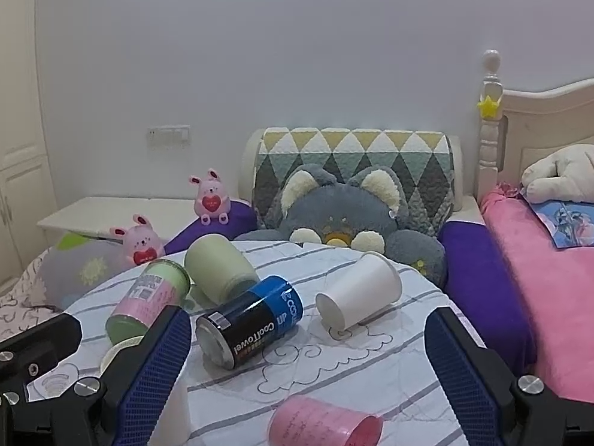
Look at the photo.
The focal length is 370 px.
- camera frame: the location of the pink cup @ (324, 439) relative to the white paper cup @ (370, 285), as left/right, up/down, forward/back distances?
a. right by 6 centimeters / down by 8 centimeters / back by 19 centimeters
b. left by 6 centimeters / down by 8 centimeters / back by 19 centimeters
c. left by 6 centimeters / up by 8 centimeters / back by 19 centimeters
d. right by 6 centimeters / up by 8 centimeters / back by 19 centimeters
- b. left by 6 centimeters / down by 8 centimeters / back by 19 centimeters
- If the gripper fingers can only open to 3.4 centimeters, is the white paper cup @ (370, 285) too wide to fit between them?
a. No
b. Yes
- b. Yes
